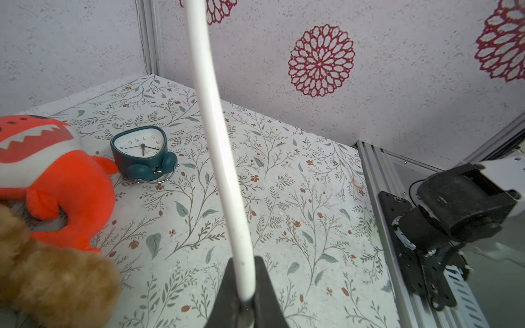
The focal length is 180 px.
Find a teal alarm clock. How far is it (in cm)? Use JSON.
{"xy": [145, 160], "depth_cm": 29.3}
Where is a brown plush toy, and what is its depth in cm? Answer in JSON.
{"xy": [59, 284], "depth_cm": 15.9}
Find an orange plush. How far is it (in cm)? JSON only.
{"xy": [52, 175], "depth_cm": 21.8}
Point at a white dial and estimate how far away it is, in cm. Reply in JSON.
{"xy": [141, 142], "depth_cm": 31.2}
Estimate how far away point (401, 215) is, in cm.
37.8
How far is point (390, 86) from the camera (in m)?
0.48
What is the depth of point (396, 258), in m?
0.32
